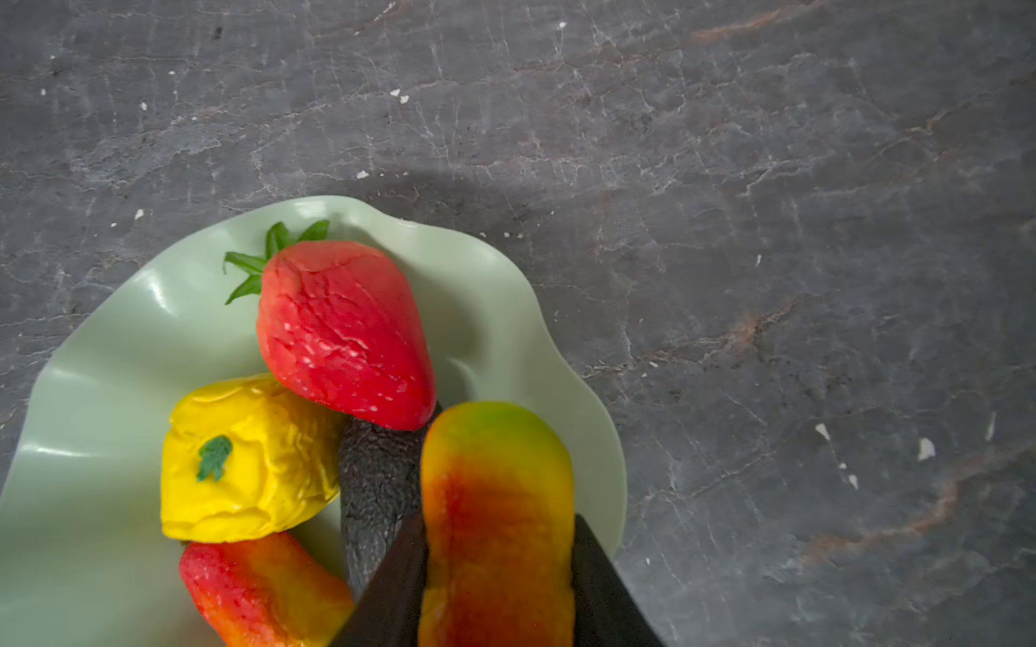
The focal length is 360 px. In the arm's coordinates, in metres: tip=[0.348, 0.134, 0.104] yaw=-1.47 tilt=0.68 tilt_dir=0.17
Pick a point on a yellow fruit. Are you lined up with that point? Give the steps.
Yellow fruit: pixel (257, 493)
Spot straight below the gripper: (499, 528)
Offset right in the image ≈ -0.085 m
Offset up in the image ≈ 0.002 m
Image right, in the arm's axes = (cos(yaw), sin(yaw)) = (cos(-1.47), sin(-1.47)) = (0.101, -0.995)
Image up, in the arm's axes = (-sin(yaw), cos(yaw)) = (0.995, 0.101)
Move = offset right × image right + offset up × image up = -0.085 × (0.101, -0.995) + 0.002 × (0.995, 0.101) = (-0.007, 0.085) m
Target = tip + move = (0.348, 0.134) + (-0.007, 0.085) = (0.341, 0.219) m
Distance to move = √((-0.007)² + 0.085²) = 0.085 m
Lined up (within 0.02 m)? 0.085 ≥ 0.02, so no
